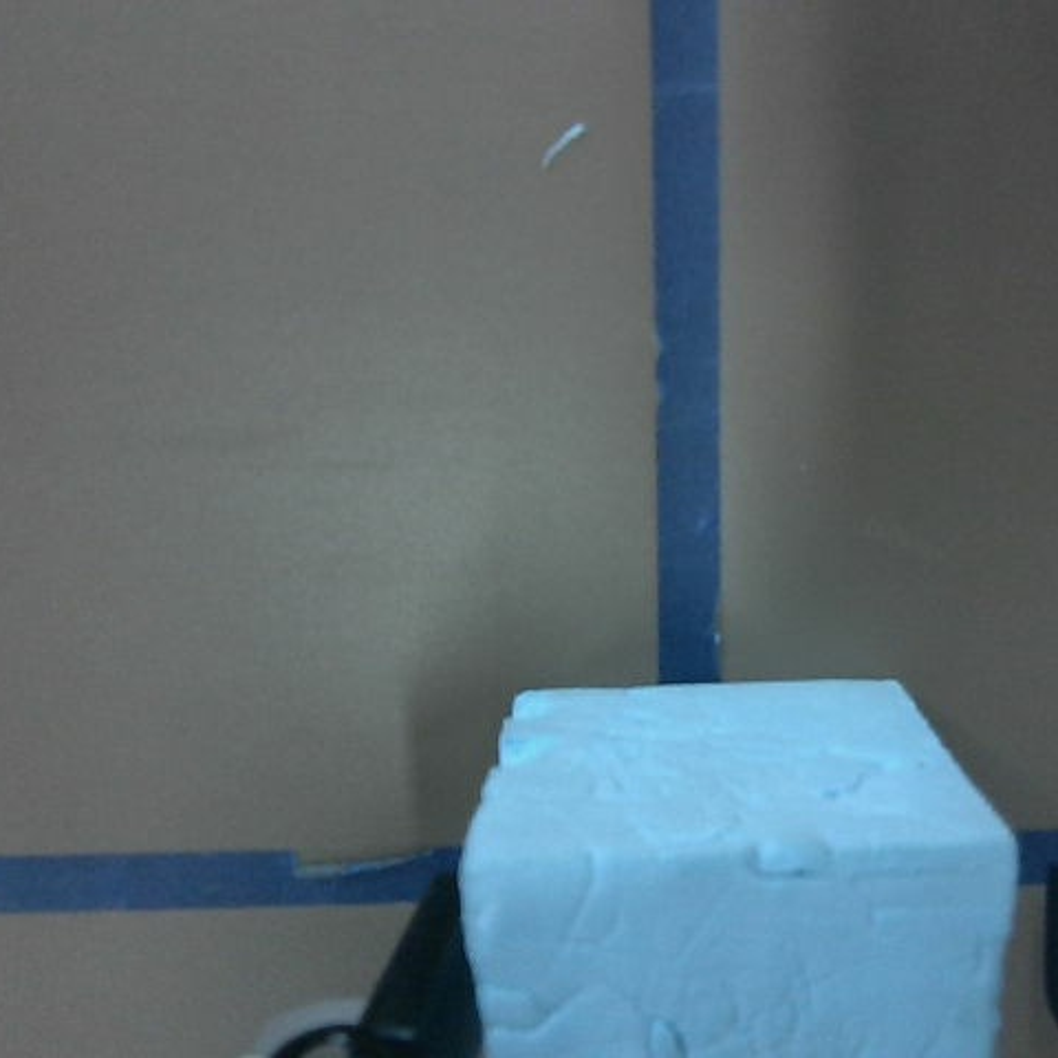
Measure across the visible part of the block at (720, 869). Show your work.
Physical span ≈ 5.9 cm
Opposite edges: (459, 869), (1017, 869)
Apparent span = 1017 − 459 = 558 px
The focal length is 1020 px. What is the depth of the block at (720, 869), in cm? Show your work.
Distance from the camera = focal length × physical span / apparent span = 1020 × 5.9 / 558 = 10.8 cm
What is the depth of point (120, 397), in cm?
15.5
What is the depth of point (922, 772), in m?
0.127
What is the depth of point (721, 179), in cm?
15.3
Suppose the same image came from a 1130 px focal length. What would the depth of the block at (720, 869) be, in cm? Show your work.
Distance from the camera = focal length × physical span / apparent span = 1130 × 5.9 / 558 = 11.9 cm
